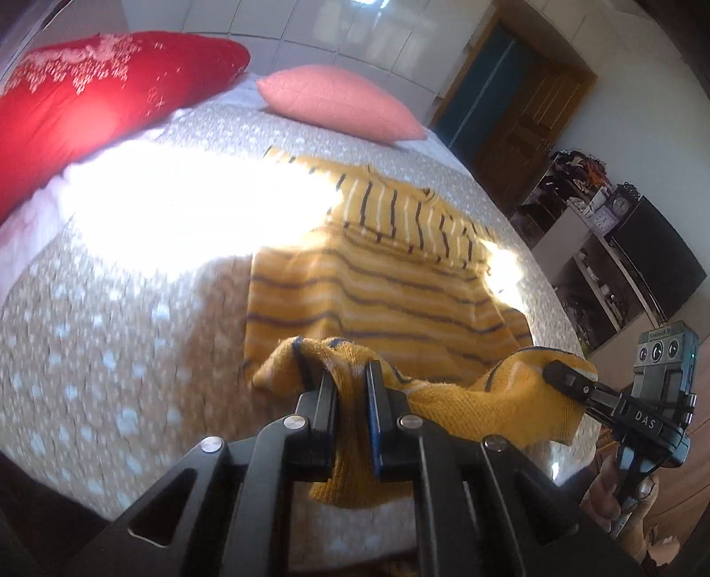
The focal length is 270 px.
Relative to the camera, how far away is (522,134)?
2088 mm

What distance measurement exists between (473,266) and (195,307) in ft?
1.12

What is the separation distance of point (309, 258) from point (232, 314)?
0.10m

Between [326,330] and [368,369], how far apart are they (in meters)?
0.10

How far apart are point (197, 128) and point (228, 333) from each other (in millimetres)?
436

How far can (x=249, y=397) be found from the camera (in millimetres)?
168

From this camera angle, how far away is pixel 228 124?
41.4cm

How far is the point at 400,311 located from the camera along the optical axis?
0.26 meters

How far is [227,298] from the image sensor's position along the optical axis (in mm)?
210

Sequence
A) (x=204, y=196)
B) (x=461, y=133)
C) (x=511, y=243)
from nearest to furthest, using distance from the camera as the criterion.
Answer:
(x=204, y=196) → (x=511, y=243) → (x=461, y=133)

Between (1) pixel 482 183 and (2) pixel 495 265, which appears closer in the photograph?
(2) pixel 495 265

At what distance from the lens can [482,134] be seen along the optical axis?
2.61 m

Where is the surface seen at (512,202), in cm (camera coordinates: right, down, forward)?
(156.5, -91.9, 222.8)

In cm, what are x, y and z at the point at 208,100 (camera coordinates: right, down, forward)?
(-40.5, -55.2, 53.9)

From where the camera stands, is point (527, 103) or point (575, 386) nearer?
point (575, 386)

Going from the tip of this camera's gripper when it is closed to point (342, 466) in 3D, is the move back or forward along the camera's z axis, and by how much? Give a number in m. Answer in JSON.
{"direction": "back", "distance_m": 0.036}

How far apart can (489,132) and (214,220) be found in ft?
11.43

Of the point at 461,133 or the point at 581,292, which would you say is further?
the point at 461,133

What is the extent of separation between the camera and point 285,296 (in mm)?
227

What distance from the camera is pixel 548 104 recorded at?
1701mm

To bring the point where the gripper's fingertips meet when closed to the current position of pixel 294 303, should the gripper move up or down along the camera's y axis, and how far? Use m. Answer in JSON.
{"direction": "up", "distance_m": 0.029}

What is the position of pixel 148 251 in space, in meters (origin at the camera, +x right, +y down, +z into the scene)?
(-0.191, -0.042, 0.201)

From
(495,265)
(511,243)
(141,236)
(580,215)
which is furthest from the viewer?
(580,215)

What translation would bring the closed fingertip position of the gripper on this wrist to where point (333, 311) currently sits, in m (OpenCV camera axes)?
(-0.016, -0.023, 0.094)

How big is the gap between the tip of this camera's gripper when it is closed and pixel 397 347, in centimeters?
10.9

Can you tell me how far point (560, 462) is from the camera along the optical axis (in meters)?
0.22

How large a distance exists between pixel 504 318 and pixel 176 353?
0.35 metres
